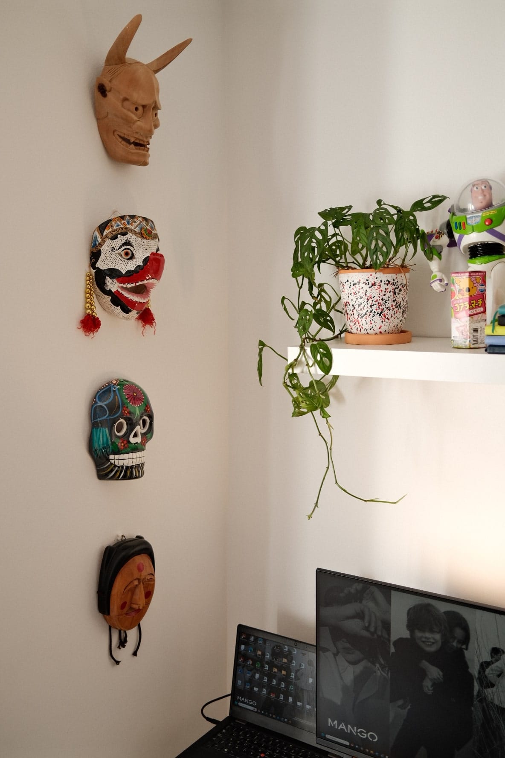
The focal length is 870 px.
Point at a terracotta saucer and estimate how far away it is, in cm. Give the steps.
Position in the image: (378, 338)
Endpoints: (343, 339), (411, 337)
Apparent size = √((411 - 343)² + (339 - 337)²) = 68 px
Actual size ≈ 12.7 cm
Depth = focal length × actual size / apparent size = 870 × 12.7 / 68 = 162.5 cm
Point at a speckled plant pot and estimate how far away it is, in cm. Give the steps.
Position in the image: (375, 299)
Endpoints: (338, 279), (406, 317)
Apparent size = √((406 - 338)² + (317 - 279)²) = 78 px
Actual size ≈ 14.5 cm
Depth = focal length × actual size / apparent size = 870 × 14.5 / 78 = 161.7 cm
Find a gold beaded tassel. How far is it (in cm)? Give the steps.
Position in the image: (89, 309)
Endpoints: (88, 271), (91, 336)
Apparent size = √((91 - 88)² + (336 - 271)²) = 65 px
Actual size ≈ 12.2 cm
Depth = focal length × actual size / apparent size = 870 × 12.2 / 65 = 163.3 cm
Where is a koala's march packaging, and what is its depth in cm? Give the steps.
Position in the image: (468, 308)
Endpoints: (467, 347), (468, 271)
Apparent size = √((468 - 467)² + (347 - 271)²) = 76 px
Actual size ≈ 13.3 cm
Depth = focal length × actual size / apparent size = 870 × 13.3 / 76 = 152.2 cm
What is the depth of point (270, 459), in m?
2.013
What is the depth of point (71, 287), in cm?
161.8
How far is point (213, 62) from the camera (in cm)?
196.9
